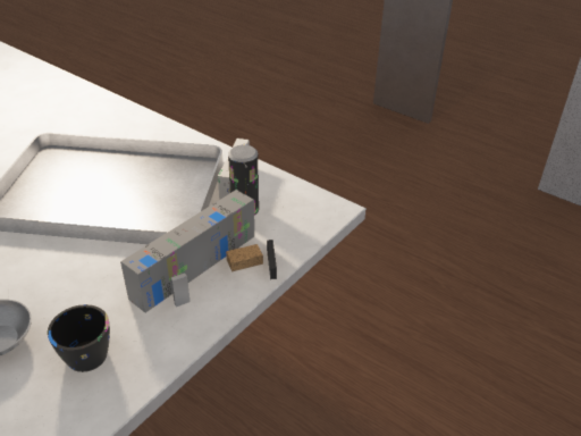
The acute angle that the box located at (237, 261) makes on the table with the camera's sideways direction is 21 deg.
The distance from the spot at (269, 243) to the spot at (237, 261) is 67 millimeters.
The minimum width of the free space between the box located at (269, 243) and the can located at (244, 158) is 94 millimeters.
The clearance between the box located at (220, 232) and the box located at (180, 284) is 19 millimeters.
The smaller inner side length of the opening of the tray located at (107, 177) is 278 millimeters.
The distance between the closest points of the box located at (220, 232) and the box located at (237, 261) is 7 millimeters.
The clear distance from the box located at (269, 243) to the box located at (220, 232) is 42 millimeters.
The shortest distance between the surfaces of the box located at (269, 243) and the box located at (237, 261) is 9 millimeters.
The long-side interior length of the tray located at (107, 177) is 396 millimeters.
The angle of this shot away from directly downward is 51 deg.
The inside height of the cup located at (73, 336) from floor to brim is 62 millimeters.
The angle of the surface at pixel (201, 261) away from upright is 0 deg.
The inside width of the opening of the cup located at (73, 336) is 75 millimeters.
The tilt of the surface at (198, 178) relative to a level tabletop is 0 deg.
